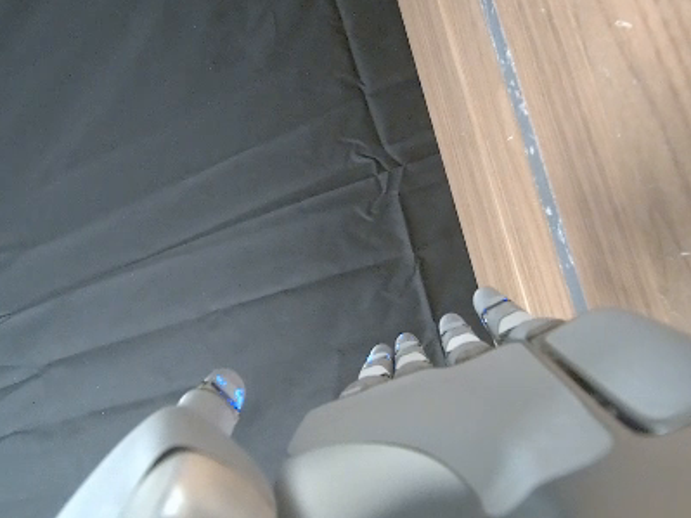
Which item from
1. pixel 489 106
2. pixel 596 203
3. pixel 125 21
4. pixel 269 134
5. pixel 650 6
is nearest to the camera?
pixel 650 6

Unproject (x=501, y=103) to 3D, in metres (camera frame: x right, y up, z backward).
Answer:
(0.109, 0.100, -0.273)

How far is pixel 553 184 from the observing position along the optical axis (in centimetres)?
22.9

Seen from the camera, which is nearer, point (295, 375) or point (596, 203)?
point (596, 203)

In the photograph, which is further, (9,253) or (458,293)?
(9,253)

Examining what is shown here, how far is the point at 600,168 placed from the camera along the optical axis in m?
0.180

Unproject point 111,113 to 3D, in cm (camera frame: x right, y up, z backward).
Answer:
(-35.3, 20.1, -59.8)

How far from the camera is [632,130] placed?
15.3 cm

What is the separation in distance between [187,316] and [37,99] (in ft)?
1.365

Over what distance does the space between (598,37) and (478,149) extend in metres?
0.189

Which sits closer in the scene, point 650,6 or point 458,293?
point 650,6

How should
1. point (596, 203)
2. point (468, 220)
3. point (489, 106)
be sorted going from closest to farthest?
point (596, 203) < point (489, 106) < point (468, 220)

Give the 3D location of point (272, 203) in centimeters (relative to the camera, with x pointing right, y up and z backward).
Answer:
(-10.0, 6.9, -53.5)

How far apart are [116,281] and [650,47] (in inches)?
24.05

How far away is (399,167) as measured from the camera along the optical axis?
51.4 cm

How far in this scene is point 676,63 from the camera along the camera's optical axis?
0.417ft

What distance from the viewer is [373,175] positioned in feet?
1.701

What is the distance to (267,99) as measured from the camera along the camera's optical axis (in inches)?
21.97

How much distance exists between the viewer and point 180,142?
0.571 metres

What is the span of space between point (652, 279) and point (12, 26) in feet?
2.991

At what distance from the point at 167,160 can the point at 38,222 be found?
220mm

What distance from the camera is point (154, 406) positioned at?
52.2 centimetres

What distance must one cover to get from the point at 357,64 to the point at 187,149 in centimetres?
26.6
